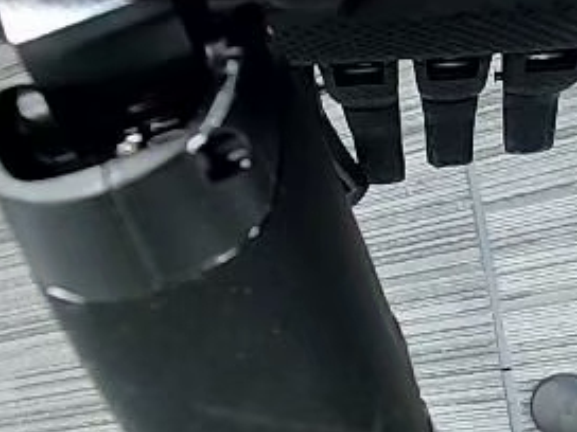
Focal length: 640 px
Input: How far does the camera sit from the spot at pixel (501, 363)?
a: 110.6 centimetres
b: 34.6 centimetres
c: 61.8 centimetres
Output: c
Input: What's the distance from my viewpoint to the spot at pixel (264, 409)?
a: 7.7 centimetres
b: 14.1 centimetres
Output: a
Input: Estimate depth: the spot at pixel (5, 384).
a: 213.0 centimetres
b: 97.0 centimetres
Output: b
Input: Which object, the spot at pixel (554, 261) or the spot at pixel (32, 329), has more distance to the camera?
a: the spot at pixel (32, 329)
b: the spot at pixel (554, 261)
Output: a
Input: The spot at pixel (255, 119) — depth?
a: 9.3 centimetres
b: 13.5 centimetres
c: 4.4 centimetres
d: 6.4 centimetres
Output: d
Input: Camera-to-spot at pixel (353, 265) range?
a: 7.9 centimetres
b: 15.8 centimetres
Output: a
